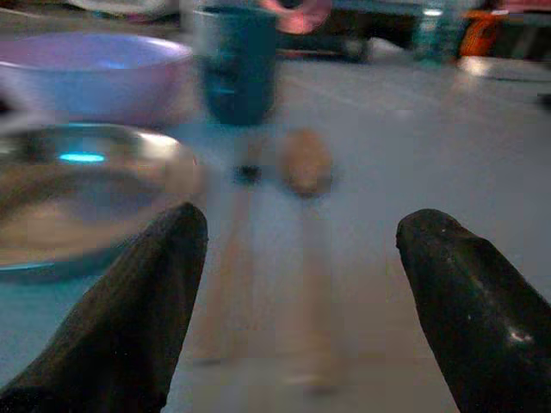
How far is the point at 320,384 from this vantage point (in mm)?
113

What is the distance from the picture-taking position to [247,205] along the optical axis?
0.202 metres

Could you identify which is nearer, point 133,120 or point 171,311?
point 171,311

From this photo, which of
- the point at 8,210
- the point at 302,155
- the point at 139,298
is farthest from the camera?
the point at 302,155

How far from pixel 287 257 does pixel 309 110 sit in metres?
0.219

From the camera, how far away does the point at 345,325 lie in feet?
0.447

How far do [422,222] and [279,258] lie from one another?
0.293ft

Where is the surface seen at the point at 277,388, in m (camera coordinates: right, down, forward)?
(0.001, 0.060, 0.111)

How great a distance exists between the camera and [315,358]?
122 mm

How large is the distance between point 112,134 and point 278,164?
0.360ft

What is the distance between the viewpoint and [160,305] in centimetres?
6.5

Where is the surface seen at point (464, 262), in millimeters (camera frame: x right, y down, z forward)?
(38, 12, 69)

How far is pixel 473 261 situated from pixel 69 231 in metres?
0.180

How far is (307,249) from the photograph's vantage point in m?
0.175

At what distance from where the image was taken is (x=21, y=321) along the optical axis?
0.130m

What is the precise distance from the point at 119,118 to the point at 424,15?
568 mm

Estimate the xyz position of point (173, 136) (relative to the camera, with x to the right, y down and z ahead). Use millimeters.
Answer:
(-78, -51, 266)

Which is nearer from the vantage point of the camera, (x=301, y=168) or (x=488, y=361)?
(x=488, y=361)

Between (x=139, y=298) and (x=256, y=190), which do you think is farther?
(x=256, y=190)

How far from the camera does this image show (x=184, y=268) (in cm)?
7.9

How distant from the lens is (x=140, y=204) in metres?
0.196

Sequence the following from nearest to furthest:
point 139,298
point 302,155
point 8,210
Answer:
point 139,298 → point 8,210 → point 302,155

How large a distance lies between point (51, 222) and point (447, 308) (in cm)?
18.9
